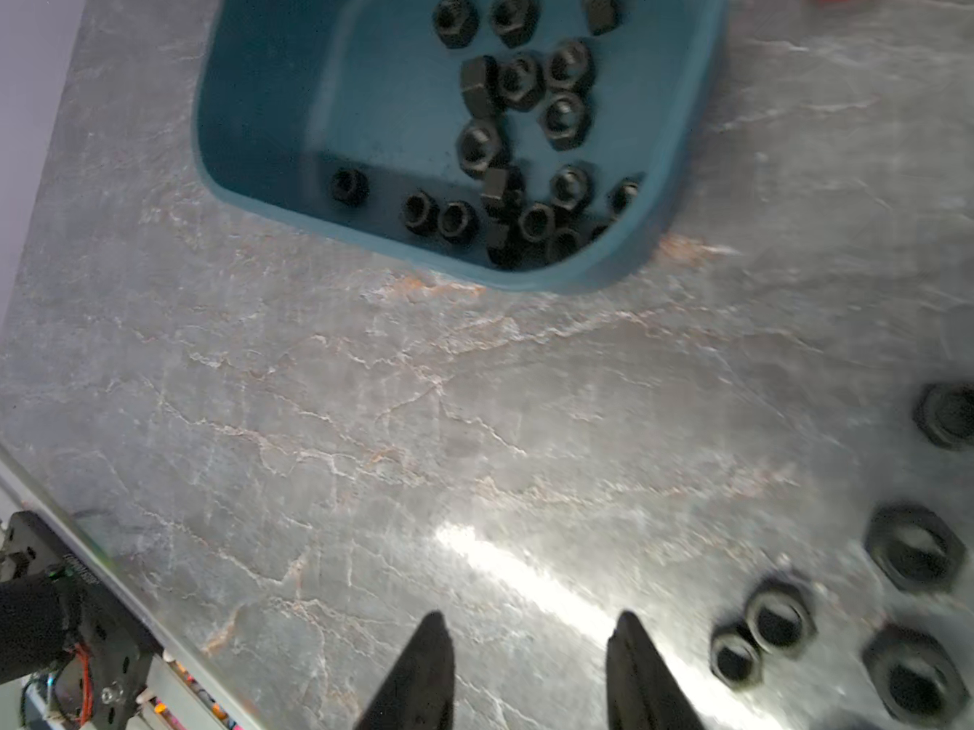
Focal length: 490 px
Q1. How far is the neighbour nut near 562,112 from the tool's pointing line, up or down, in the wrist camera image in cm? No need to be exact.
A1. 9 up

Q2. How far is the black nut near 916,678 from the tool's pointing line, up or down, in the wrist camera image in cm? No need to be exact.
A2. 6 down

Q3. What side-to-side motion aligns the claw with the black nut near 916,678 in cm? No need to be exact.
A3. 12 to the right

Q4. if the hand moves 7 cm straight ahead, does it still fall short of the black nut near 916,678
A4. No.

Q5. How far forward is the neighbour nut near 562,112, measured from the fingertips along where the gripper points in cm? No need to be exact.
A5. 19

